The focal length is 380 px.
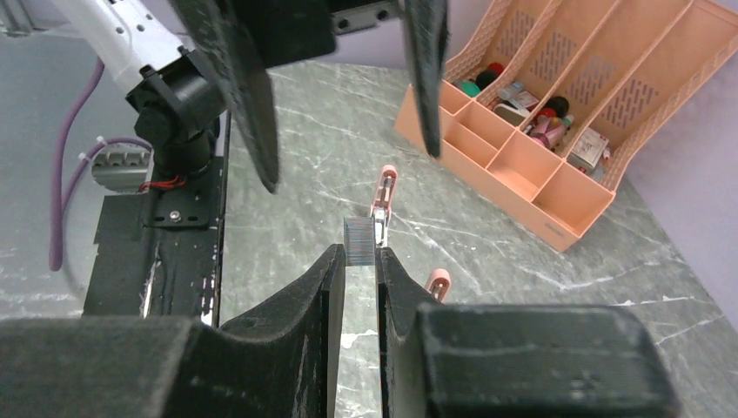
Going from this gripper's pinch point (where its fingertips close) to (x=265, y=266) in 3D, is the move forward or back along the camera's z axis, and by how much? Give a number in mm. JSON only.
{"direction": "forward", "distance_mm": 285}

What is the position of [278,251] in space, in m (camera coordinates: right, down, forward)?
(-0.115, 0.052, 0.450)

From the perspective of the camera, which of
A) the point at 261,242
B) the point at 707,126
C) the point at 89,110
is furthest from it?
the point at 707,126

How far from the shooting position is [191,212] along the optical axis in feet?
1.449

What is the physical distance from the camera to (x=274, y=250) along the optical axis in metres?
0.450

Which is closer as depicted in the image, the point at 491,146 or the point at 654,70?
the point at 491,146

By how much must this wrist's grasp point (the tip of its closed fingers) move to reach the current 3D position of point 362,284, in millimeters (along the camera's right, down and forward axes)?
(-10, 73, 301)

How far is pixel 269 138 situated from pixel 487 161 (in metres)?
0.471

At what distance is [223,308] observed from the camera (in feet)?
1.298

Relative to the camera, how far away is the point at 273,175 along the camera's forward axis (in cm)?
15.7

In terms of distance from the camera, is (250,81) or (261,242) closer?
(250,81)

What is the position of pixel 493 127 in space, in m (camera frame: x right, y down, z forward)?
(0.179, -0.121, 0.576)

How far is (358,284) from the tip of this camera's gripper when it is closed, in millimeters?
309

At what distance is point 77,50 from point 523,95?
2.509ft

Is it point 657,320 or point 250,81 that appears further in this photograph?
point 657,320

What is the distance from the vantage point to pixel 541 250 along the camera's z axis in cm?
54.8

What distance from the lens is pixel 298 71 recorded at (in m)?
0.662

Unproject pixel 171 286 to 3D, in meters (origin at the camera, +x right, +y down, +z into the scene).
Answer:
(-0.215, 0.083, 0.393)

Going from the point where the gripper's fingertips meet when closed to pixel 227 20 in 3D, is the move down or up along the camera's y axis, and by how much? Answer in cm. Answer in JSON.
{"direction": "up", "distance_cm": 8.9}

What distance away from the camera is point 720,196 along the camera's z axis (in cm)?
57.0

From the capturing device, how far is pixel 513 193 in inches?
21.55

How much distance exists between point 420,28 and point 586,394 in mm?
134

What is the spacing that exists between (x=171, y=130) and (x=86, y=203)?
5.95 inches

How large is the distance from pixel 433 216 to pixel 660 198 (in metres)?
0.433

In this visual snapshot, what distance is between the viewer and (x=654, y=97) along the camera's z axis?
64.5 cm

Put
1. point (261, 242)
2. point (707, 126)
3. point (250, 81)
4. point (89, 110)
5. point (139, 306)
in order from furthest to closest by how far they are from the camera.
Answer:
point (707, 126), point (89, 110), point (261, 242), point (139, 306), point (250, 81)

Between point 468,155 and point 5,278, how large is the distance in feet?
1.881
